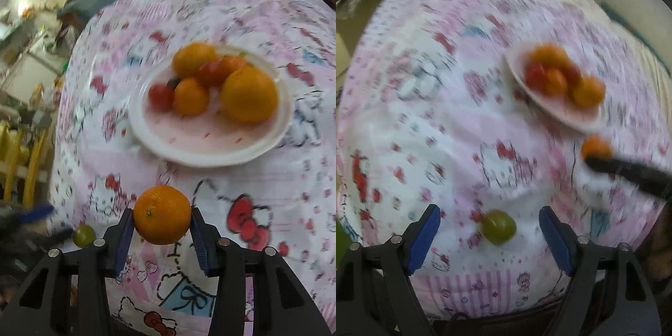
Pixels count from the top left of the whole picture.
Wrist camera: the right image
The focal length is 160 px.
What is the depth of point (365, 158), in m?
0.128
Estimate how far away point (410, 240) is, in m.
0.070
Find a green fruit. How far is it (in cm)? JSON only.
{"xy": [499, 227], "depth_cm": 12.8}
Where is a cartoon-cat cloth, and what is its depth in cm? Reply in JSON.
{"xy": [441, 134], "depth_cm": 15.0}
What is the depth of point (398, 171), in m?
0.129
